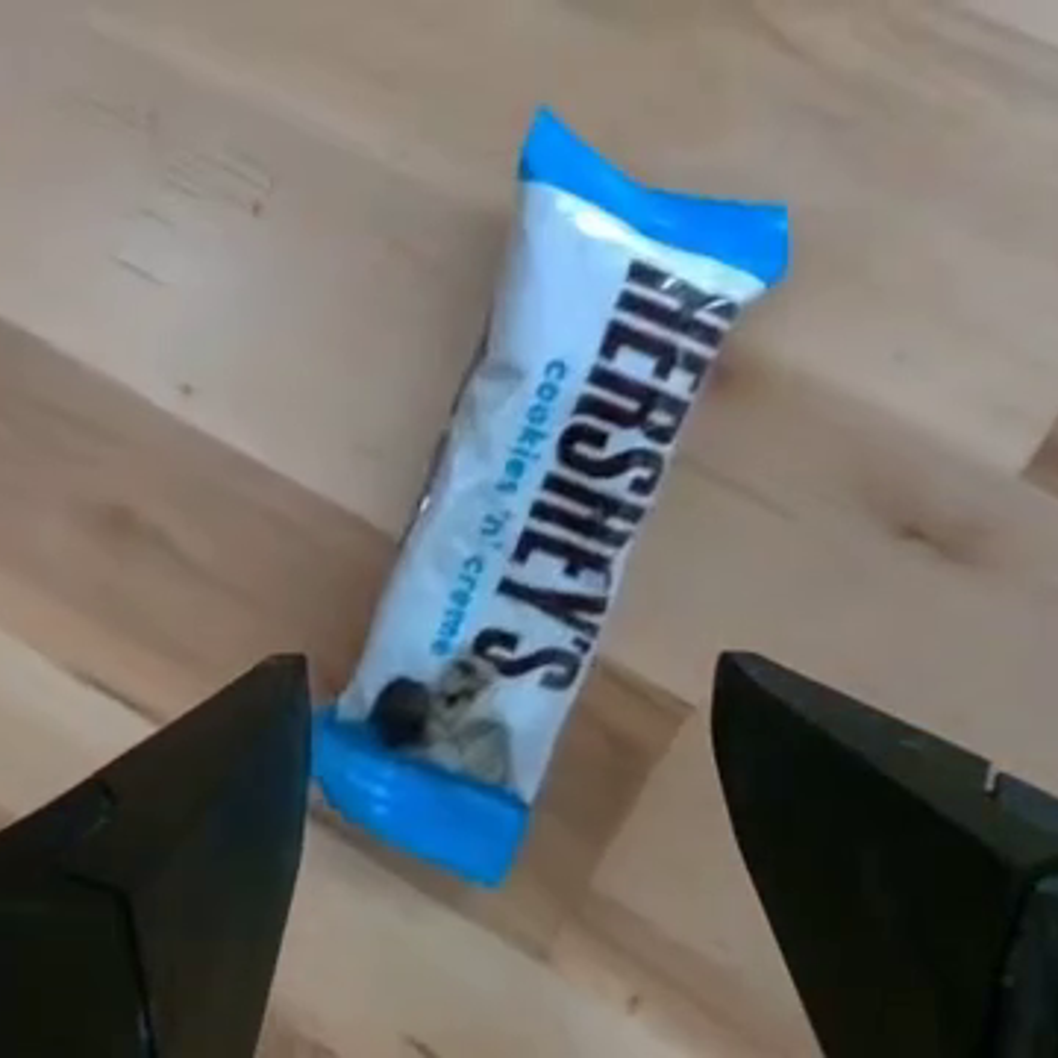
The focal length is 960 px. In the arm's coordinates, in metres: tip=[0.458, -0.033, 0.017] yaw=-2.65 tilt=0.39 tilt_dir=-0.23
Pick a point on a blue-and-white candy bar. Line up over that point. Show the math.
Blue-and-white candy bar: pixel (571, 615)
Spot straight below the gripper: (543, 675)
Gap right in the image ~ 0.004 m
Gap up in the image ~ 0.007 m
Image right, in the arm's axes = (cos(yaw), sin(yaw)) = (cos(-2.65), sin(-2.65)) = (-0.882, -0.472)
Image up, in the arm's axes = (-sin(yaw), cos(yaw)) = (0.472, -0.882)
Move = gap right * image right + gap up * image up = 0.004 * (-0.882, -0.472) + 0.007 * (0.472, -0.882) = (0.000, -0.008) m
Target = tip + move = (0.458, -0.033) + (0.000, -0.008) = (0.458, -0.041) m
Distance to move = sqrt(0.000**2 + (-0.008)**2) = 0.008 m
Lined up already (within 0.02 m)? 0.008 < 0.02, so yes
